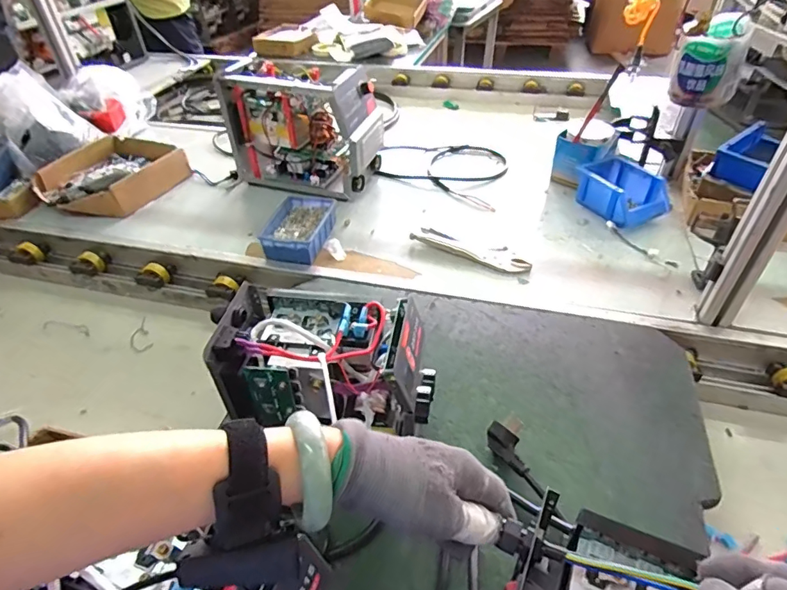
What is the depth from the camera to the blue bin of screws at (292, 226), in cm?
87.9
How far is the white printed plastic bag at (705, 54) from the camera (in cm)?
48.5
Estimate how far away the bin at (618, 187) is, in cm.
92.0
